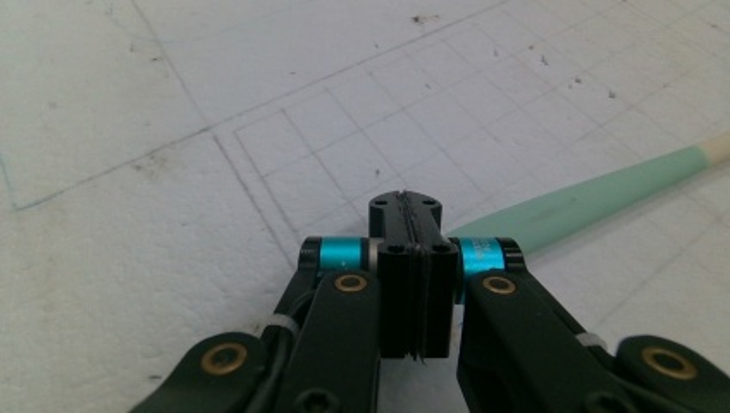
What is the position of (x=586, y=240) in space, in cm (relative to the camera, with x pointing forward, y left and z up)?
(11.8, -7.0, -1.1)

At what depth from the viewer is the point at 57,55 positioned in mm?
154

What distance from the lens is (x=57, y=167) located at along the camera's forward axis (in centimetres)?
12.6

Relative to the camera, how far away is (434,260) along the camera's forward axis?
0.230ft

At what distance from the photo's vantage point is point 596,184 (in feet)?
0.422

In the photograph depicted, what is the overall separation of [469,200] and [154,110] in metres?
0.120

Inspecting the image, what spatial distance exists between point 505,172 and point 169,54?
14.4 cm

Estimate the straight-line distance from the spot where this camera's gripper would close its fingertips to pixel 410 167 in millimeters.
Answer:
27

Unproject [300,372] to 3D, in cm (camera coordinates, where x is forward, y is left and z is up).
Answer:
(4.8, 0.8, -2.1)

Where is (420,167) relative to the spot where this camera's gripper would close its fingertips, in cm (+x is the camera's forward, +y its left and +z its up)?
(1.7, -1.0, 2.1)

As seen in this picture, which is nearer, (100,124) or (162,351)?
(162,351)

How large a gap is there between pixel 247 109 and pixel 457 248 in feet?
0.343

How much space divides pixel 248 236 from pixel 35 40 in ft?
0.457

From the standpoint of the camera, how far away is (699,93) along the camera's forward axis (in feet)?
0.503

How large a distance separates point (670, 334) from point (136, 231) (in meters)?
0.159

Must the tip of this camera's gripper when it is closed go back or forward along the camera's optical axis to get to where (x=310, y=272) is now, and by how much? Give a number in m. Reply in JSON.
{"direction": "back", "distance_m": 0.038}

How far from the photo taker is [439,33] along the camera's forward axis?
0.168 m

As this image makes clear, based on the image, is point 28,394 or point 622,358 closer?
point 622,358

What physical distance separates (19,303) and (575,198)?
171 mm

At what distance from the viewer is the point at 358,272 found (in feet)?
0.223

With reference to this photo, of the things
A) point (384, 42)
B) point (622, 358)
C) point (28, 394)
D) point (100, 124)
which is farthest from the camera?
point (384, 42)

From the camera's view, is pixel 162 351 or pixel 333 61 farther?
pixel 333 61

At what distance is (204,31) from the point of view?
0.165m

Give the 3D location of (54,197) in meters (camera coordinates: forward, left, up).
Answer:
(0.121, 0.101, 0.003)

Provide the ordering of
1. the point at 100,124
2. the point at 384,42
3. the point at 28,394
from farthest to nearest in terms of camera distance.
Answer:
the point at 384,42 → the point at 100,124 → the point at 28,394

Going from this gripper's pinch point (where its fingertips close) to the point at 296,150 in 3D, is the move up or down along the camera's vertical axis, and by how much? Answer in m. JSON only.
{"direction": "up", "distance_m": 0.027}

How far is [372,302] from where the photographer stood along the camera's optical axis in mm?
61
